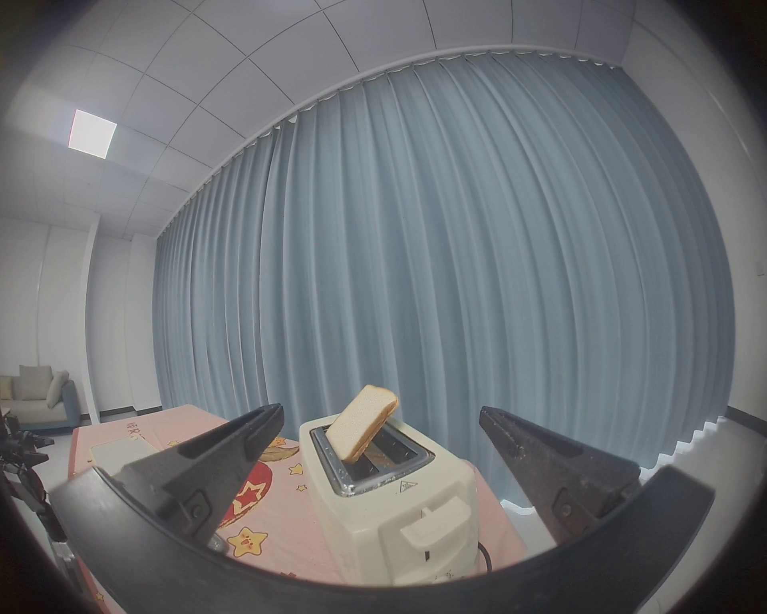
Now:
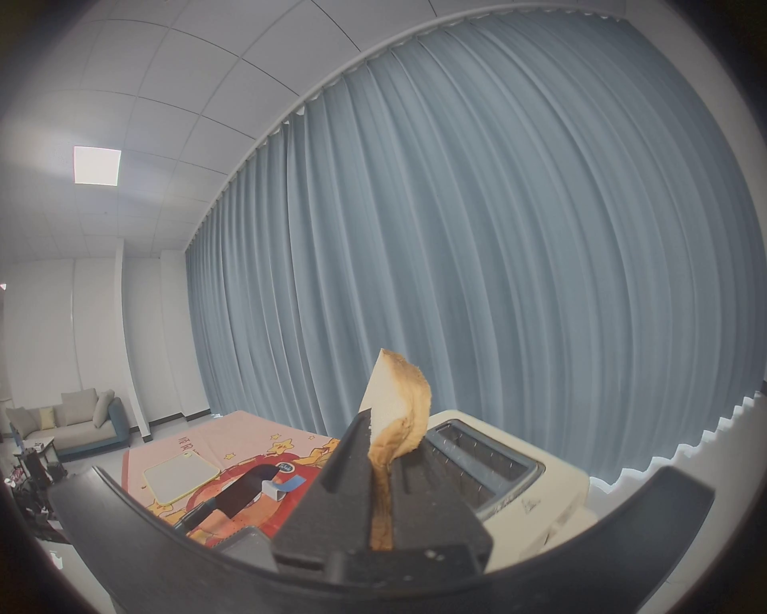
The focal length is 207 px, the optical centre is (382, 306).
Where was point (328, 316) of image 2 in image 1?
[287, 320]
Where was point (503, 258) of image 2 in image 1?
[456, 280]
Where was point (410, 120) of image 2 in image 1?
[391, 144]
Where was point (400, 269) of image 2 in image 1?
[359, 282]
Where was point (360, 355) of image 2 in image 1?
[315, 362]
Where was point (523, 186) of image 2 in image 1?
[483, 216]
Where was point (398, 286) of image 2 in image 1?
[355, 298]
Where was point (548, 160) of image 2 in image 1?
[510, 194]
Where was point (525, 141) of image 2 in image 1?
[491, 175]
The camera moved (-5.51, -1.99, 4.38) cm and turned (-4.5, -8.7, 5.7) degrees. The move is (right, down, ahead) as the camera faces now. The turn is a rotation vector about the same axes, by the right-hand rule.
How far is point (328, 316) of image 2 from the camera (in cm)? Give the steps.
In image 1: (287, 320)
Lens distortion: small
With the camera's turn undone = (287, 320) rotated by (4.5, 8.7, -5.7) degrees = (324, 311)
Disparity in y = 311 − 316 = -5 px, too small to triangulate
Depth by eye ≈ 113.2 cm
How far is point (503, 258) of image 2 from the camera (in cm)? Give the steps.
In image 1: (456, 280)
Lens distortion: too large to triangulate
Depth by eye ≈ 74.6 cm
